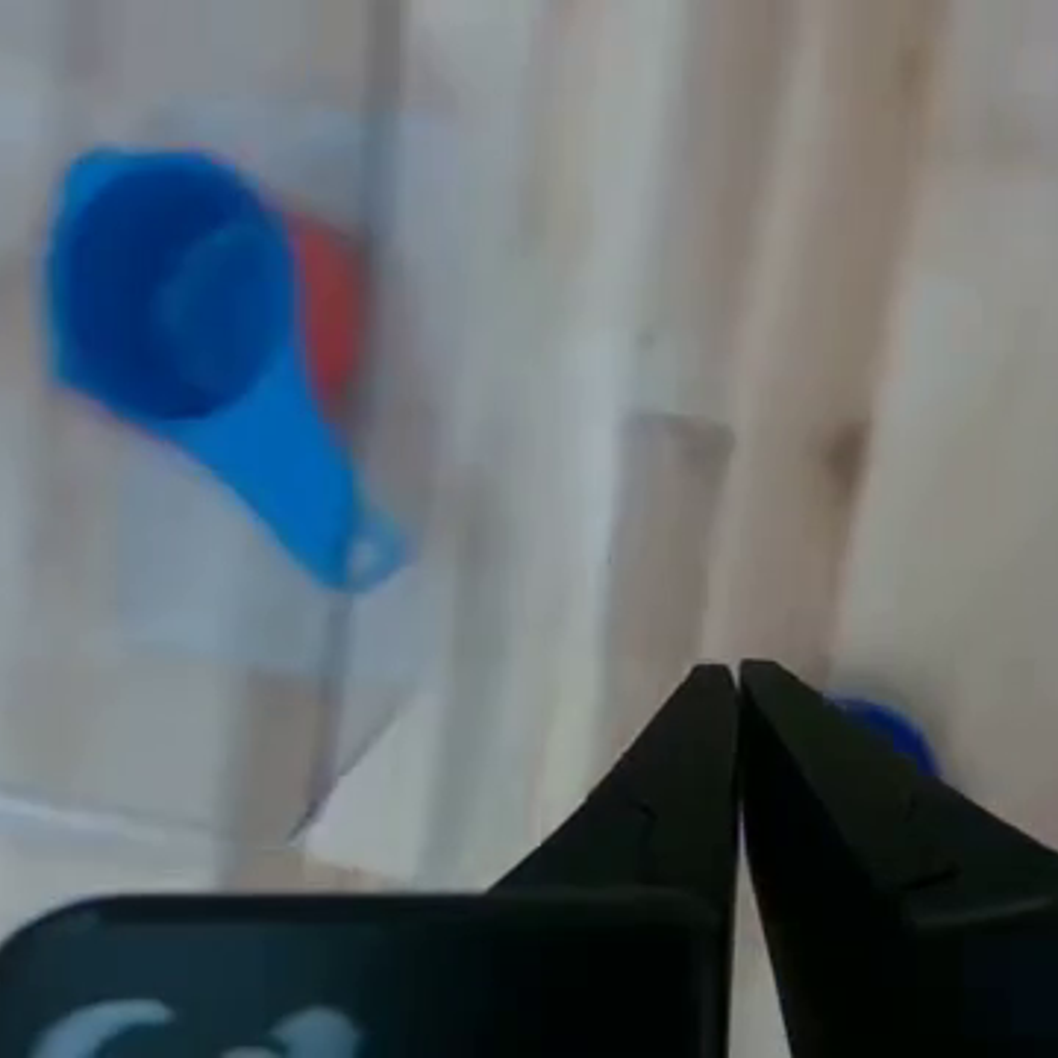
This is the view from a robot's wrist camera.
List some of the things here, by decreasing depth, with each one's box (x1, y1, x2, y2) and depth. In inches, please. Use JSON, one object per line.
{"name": "red plastic object", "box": [285, 212, 367, 420], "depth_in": 13.2}
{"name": "dark blue round object", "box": [50, 153, 297, 420], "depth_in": 12.8}
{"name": "blue measuring scoop", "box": [47, 150, 409, 594], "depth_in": 12.8}

